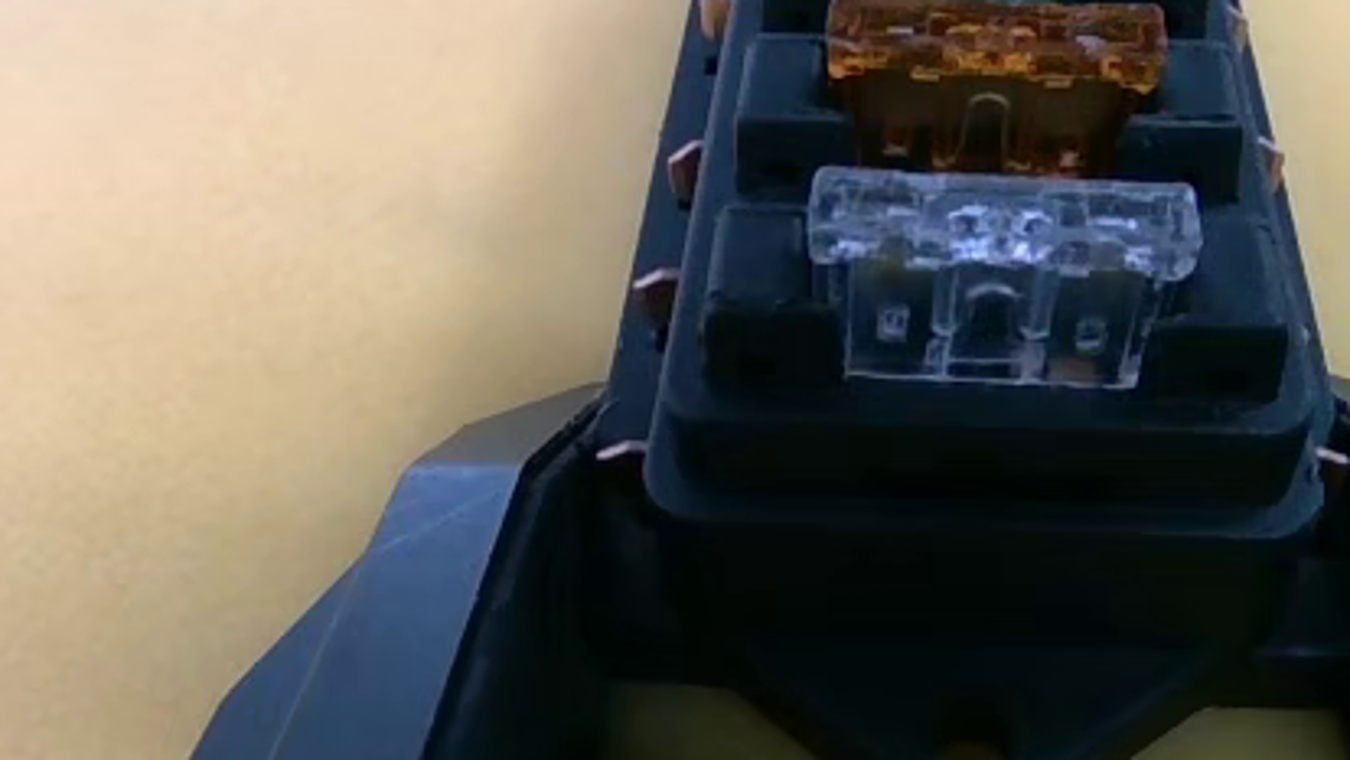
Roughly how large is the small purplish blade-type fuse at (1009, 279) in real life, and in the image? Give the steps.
True size ≈ 2.1 cm
Opposite edges: (816, 270), (1178, 288)
Size in pixels = √((1178 - 816)² + (288 - 270)²) = 362 px
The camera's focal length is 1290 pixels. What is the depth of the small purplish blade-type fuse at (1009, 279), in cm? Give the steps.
Distance = focal length · true size / size in pixels = 1290 · 2.1 / 362 = 7.5 cm
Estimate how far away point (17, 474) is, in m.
0.10
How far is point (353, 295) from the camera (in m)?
0.12
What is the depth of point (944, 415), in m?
0.08
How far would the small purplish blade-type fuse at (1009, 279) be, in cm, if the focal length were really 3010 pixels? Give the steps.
Distance = focal length · true size / size in pixels = 3010 · 2.1 / 362 = 17.5 cm
